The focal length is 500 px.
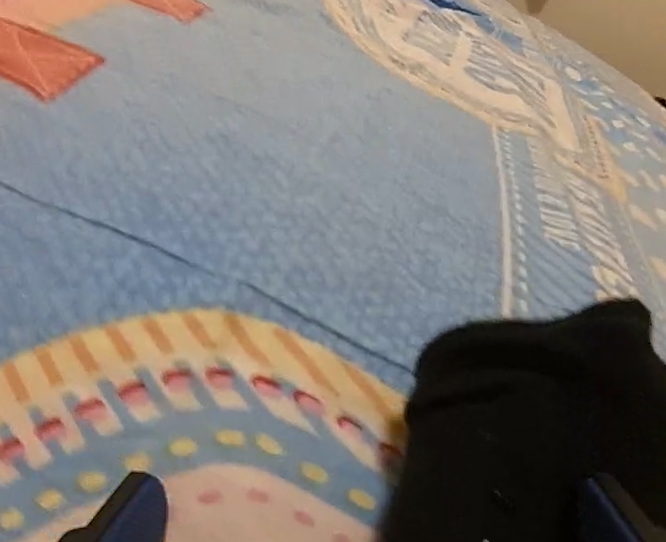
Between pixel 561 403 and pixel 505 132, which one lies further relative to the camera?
pixel 505 132

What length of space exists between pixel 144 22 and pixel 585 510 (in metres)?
0.31

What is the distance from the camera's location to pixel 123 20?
0.805 feet

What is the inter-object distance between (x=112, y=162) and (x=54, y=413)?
9.7 cm

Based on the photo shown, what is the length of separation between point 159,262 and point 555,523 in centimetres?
13.5

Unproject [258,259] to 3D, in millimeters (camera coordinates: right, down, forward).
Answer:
(-25, -4, 163)

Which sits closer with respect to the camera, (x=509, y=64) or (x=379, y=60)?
(x=379, y=60)

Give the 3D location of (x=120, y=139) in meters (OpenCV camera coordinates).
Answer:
(-0.085, -0.055, 0.180)

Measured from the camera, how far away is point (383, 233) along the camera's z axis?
195mm

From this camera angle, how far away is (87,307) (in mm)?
133

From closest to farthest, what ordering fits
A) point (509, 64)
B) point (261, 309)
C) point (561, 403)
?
1. point (561, 403)
2. point (261, 309)
3. point (509, 64)

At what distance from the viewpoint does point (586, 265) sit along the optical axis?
0.790 ft

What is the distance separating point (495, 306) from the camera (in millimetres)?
189

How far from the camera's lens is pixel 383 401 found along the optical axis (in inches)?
5.71

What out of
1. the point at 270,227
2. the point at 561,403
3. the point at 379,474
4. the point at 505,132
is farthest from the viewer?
the point at 505,132

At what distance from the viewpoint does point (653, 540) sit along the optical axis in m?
0.07

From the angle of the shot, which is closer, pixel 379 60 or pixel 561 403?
pixel 561 403

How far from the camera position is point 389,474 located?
0.13 m

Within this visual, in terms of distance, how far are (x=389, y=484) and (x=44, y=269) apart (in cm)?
12.4

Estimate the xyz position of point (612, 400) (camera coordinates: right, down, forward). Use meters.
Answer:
(0.066, 0.029, 0.101)

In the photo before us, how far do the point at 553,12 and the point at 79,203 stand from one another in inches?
93.66

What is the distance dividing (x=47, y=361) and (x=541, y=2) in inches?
94.95

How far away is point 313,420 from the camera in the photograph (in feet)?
0.44
